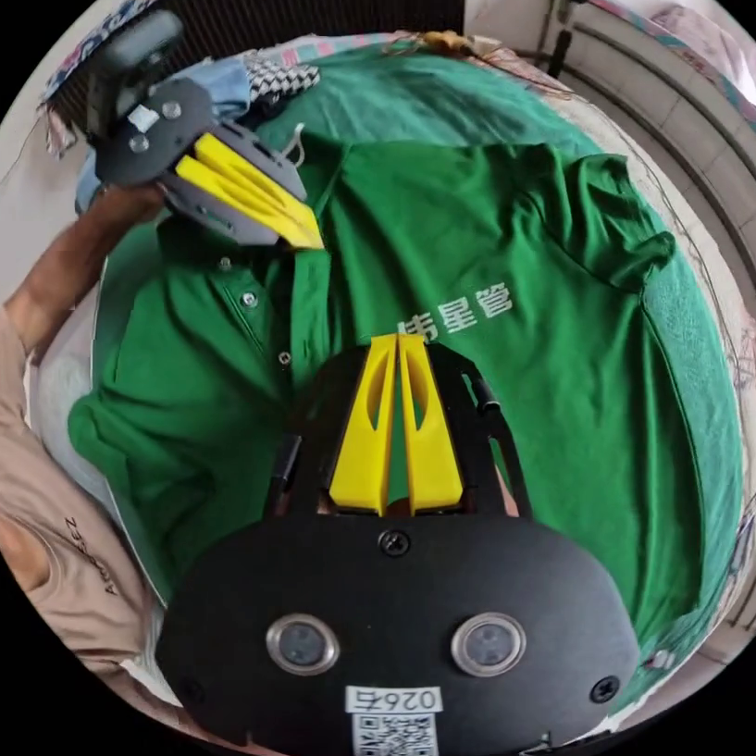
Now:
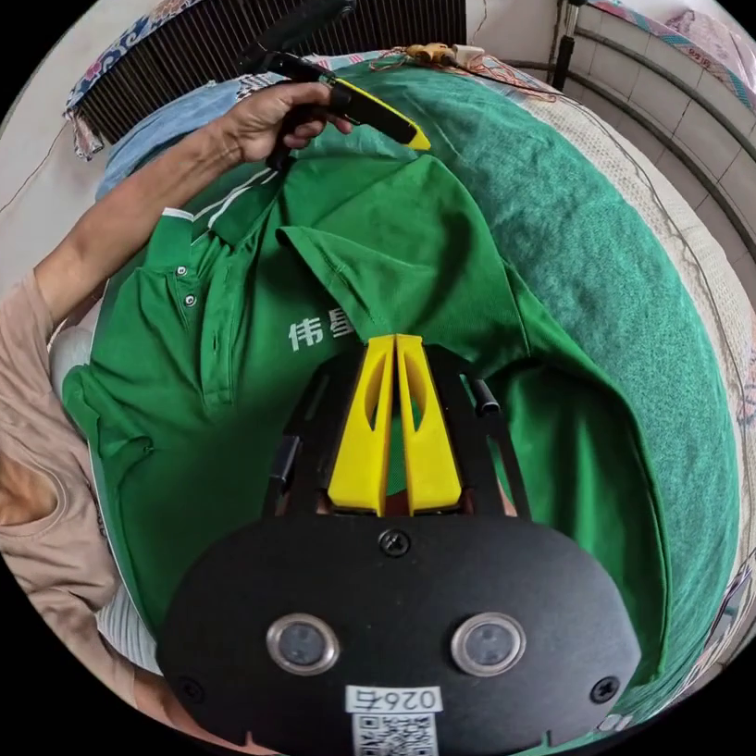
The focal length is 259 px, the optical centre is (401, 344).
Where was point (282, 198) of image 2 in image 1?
[342, 185]
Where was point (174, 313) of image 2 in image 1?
[226, 316]
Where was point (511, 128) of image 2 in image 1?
[552, 129]
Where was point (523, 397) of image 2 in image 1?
[609, 375]
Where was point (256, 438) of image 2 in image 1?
hidden
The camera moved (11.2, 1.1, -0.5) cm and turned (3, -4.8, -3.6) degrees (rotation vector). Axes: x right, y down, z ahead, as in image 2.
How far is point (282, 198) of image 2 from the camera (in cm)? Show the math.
Match in image 1: (342, 185)
Lens distortion: too large to triangulate
Estimated depth: about 25.3 cm
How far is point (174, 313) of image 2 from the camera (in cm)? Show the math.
Match in image 1: (226, 316)
Lens distortion: too large to triangulate
Estimated depth: about 22.1 cm
